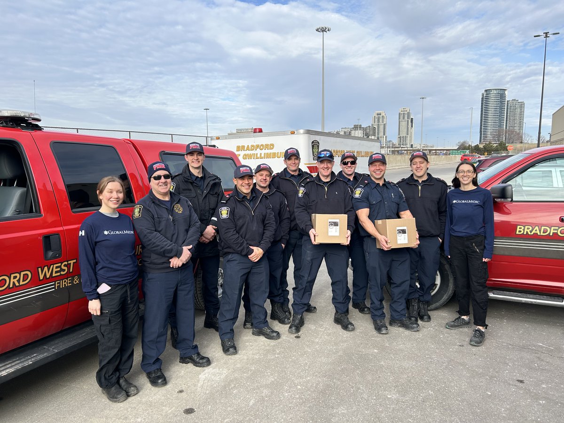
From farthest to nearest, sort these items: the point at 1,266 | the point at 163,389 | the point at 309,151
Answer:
the point at 309,151
the point at 163,389
the point at 1,266

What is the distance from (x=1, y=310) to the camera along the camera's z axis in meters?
2.28

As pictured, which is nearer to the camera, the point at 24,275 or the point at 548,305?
the point at 24,275

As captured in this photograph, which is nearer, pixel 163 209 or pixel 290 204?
pixel 163 209

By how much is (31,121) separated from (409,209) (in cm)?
355

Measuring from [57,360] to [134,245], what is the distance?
1.52 m

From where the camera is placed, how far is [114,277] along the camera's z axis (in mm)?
2566

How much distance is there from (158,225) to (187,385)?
50.0 inches

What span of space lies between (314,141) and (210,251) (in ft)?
26.0

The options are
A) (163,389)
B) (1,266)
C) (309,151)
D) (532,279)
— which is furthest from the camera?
(309,151)

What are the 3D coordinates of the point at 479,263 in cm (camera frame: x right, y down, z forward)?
(190, 50, 356)

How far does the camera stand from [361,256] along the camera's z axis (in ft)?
14.2

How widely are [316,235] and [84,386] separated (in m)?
2.35

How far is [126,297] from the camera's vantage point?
2.66 metres

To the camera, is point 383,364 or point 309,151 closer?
point 383,364

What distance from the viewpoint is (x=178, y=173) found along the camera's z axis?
3904 mm

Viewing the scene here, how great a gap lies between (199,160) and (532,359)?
3496 mm

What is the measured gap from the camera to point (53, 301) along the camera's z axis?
8.54 feet

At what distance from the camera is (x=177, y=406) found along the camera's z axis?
104 inches

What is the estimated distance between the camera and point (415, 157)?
3930 millimetres

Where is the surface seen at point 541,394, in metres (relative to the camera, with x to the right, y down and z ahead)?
(1.89, 1.34, 2.71)

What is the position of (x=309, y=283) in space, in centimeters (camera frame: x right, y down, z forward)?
(30, 77, 398)

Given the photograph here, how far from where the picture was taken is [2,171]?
264 cm
